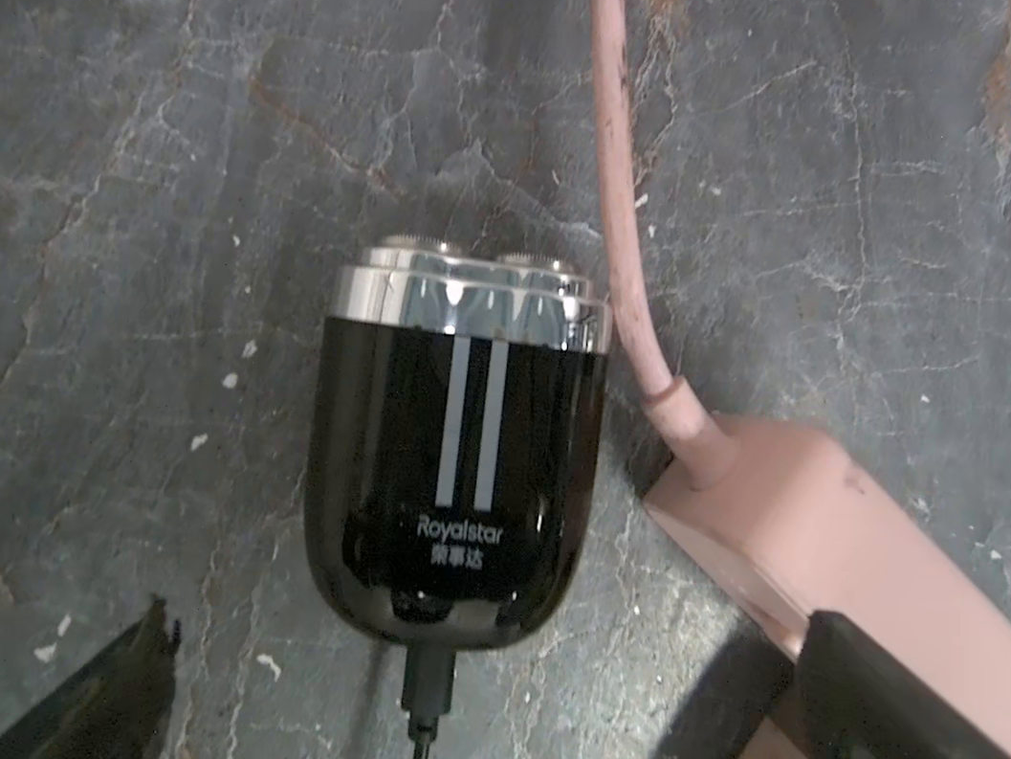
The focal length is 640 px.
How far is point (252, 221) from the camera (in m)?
0.137
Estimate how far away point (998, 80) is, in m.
0.171
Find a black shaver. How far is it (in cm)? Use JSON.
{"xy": [461, 372], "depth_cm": 10.5}
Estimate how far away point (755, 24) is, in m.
0.160
